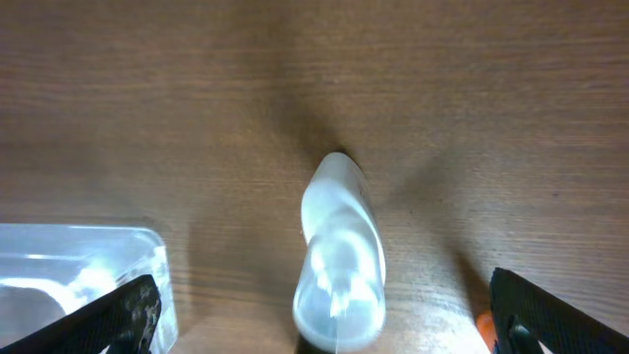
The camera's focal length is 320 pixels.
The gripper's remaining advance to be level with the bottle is 1.9 centimeters.
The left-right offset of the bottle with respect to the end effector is 1.1 centimeters right.
